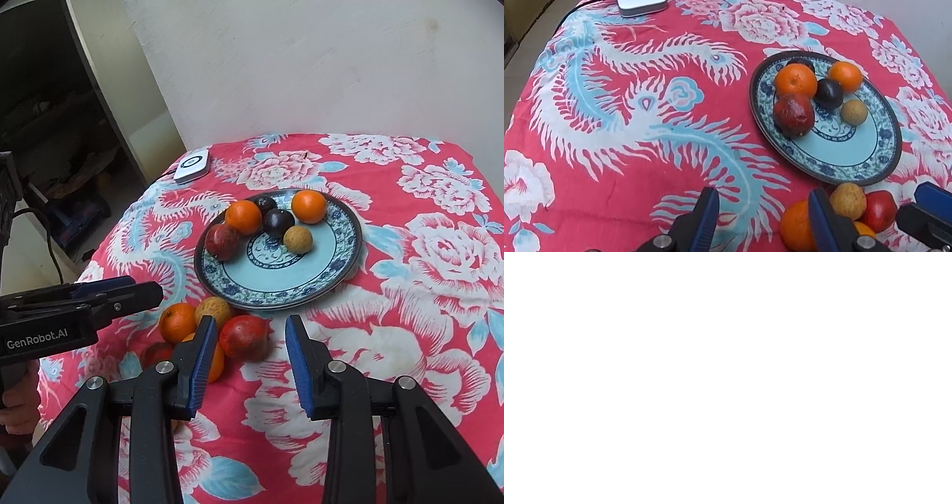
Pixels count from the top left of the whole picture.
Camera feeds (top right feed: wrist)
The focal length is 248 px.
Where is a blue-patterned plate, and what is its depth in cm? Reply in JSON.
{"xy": [869, 153], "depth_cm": 20.1}
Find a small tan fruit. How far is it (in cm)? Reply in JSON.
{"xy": [854, 112], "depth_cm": 20.2}
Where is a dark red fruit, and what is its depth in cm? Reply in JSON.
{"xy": [793, 114], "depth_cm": 16.9}
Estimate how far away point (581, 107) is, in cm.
15.6
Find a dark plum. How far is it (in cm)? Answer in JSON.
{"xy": [829, 94], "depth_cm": 20.5}
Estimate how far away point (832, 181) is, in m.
0.162
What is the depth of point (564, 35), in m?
0.191
